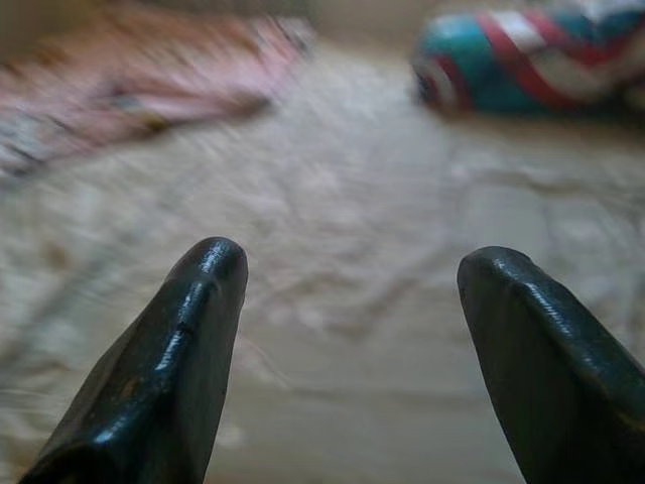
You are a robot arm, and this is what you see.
Q: How far away does the spot at pixel (232,221) sit from the point where this was shot? Round it.
A: Roughly 59 centimetres.
Q: For the log: distance between the spot at pixel (196,214) and the spot at pixel (232,221)? Round it.
A: Approximately 6 centimetres.
Q: Need to know how much deeper the spot at pixel (612,18) is than the spot at pixel (137,178). Round it.
A: Roughly 17 centimetres farther from the camera.
Q: What is the Euclidean distance between the spot at pixel (513,144) and the spot at pixel (328,235)? Round it.
A: Looks like 51 centimetres.
Q: Checking: how far is the spot at pixel (328,235) from my camera right now? Round it.
A: Roughly 58 centimetres from the viewpoint.
Q: How far does the spot at pixel (137,178) sit from the spot at pixel (573,44)? Round it.
A: Approximately 91 centimetres.
Q: Tell me the distance between the camera and the spot at pixel (573,44). Round it.
A: Its depth is about 84 centimetres.
